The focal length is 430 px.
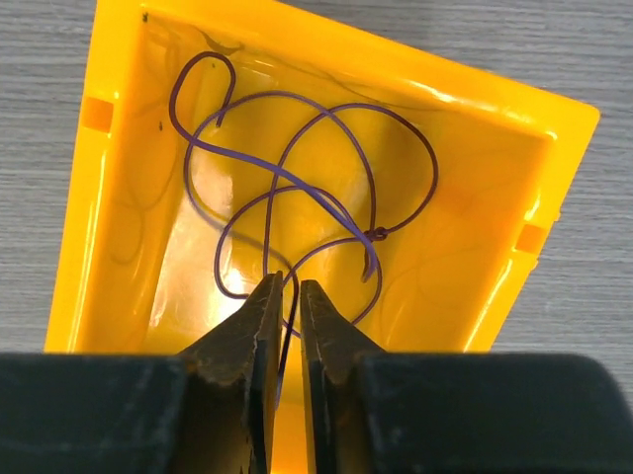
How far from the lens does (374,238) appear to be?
18.8 cm

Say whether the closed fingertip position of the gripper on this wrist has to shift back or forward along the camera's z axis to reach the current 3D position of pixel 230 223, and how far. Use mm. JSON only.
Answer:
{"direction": "forward", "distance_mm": 34}

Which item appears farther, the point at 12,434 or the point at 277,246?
the point at 277,246

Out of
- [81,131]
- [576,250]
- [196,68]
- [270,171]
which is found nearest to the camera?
[81,131]

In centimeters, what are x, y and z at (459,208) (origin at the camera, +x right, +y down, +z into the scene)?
(4.7, -0.9, 14.3)

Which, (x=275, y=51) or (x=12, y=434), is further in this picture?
(x=275, y=51)

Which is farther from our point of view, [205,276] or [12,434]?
[205,276]

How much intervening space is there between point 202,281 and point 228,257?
0.02m

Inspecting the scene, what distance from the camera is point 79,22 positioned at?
0.520 feet

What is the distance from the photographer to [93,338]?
121 millimetres

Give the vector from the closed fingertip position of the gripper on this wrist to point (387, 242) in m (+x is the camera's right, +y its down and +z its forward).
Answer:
(0.040, -0.015, 0.039)

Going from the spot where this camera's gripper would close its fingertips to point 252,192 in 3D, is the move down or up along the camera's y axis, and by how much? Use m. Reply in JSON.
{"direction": "up", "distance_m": 0.036}

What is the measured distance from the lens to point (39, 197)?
6.89 inches

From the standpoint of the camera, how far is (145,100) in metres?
0.11

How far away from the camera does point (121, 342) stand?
0.15 meters

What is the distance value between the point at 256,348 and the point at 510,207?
0.07m

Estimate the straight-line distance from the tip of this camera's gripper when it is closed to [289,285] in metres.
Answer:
0.04

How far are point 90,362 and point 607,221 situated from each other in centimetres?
22.4

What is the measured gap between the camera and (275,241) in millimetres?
186

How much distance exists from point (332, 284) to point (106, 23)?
0.14 meters

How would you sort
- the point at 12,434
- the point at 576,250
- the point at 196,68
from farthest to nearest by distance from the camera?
1. the point at 576,250
2. the point at 196,68
3. the point at 12,434

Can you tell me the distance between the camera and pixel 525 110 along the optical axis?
0.10 meters

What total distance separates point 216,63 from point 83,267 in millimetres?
96

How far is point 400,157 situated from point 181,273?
0.350 feet

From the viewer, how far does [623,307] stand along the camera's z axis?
212 millimetres

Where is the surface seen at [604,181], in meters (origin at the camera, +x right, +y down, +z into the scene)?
(0.127, -0.025, 0.193)

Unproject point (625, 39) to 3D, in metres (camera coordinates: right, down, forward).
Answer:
(0.125, -0.080, 0.177)
